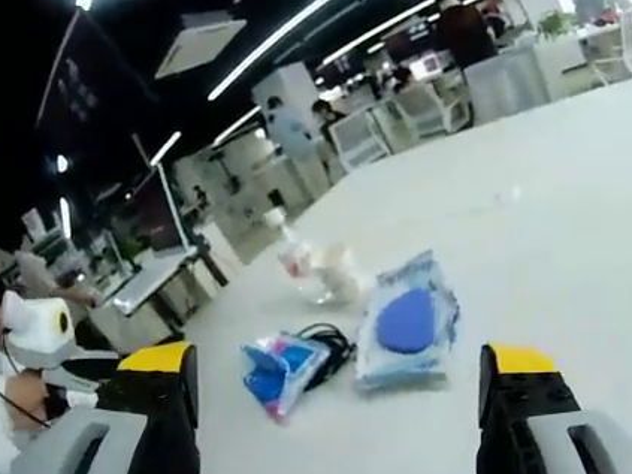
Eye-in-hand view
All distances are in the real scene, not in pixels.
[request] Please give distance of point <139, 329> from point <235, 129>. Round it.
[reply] 4.2 metres
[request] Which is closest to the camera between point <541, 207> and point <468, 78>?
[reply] point <541, 207>
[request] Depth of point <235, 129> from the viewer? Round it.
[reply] 5.1 metres
